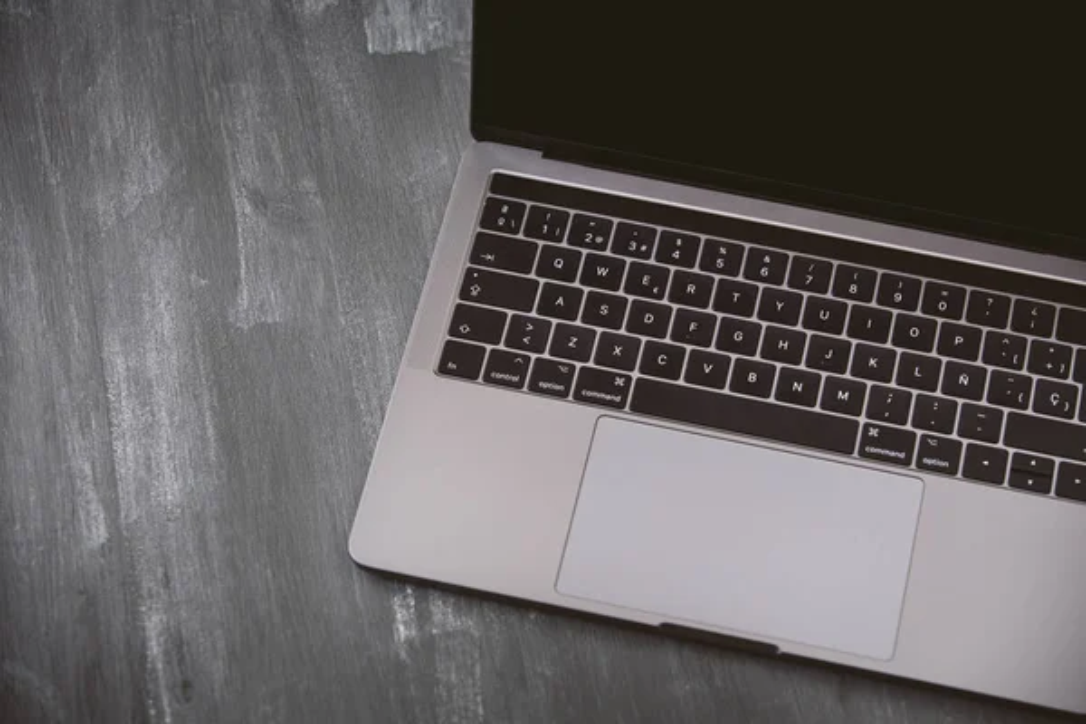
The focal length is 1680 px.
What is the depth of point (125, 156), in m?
0.743
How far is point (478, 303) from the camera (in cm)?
69.5
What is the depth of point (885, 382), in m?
0.686
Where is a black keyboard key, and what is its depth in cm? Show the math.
Position in the image: (744, 417)
Edges: (634, 393), (855, 438)
Size in pixels = √((855 − 634)² + (438 − 393)²) = 226 px
Actual size ≈ 9.2 cm
Depth = focal length × actual size / size in pixels = 1680 × 9.2 / 226 = 68.4 cm
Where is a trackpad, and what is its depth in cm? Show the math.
Position in the image: (743, 538)
Edges: (580, 505), (905, 571)
Size in pixels = √((905 − 580)² + (571 − 505)²) = 332 px
Actual size ≈ 13.3 cm
Depth = focal length × actual size / size in pixels = 1680 × 13.3 / 332 = 67.3 cm
